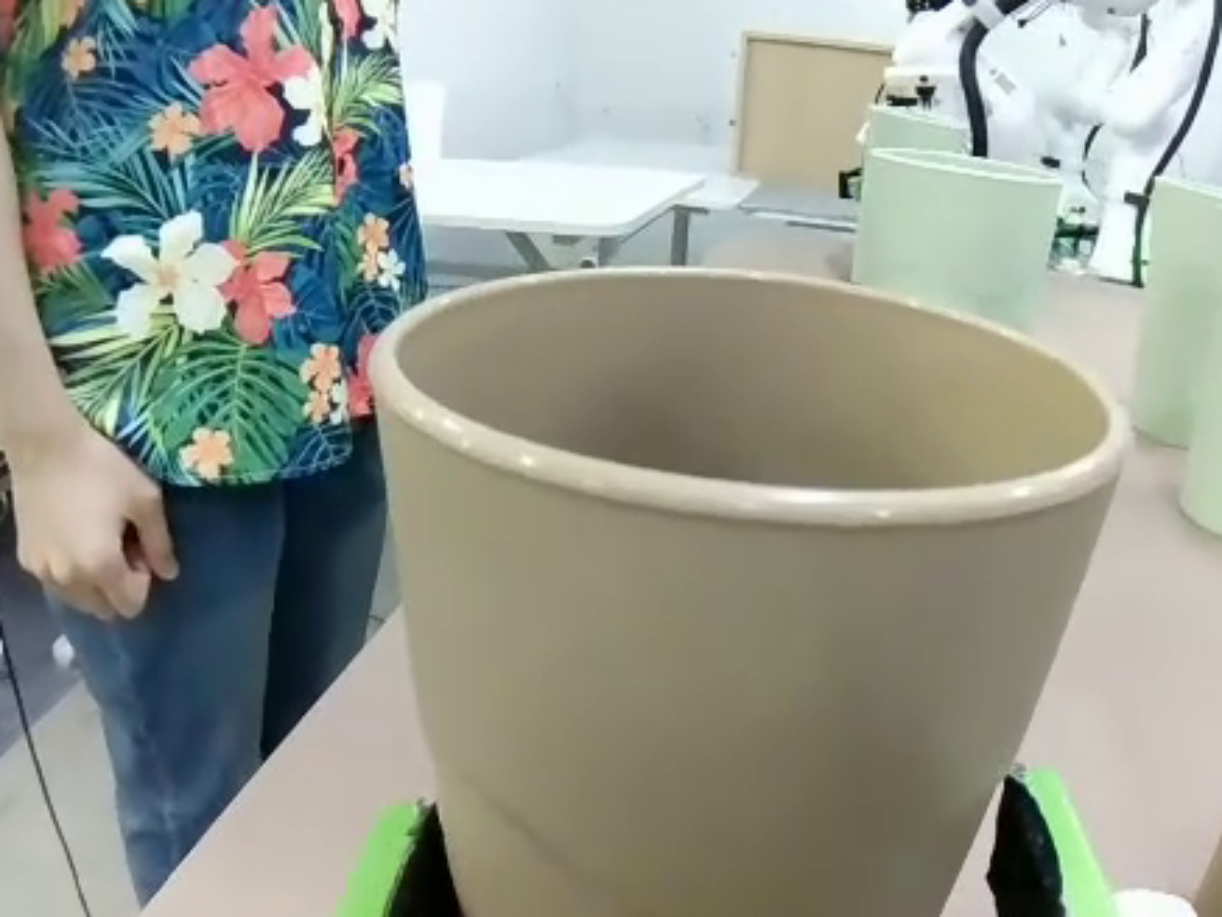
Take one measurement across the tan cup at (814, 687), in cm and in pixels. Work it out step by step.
Actual size: about 6.3 cm
Opposite edges: (428, 740), (1052, 655)
Size in pixels = sqrt((1052 - 428)^2 + (740 - 655)^2) = 630 px
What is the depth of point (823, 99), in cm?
222.7
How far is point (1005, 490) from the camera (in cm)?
7.4
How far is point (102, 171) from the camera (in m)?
0.500
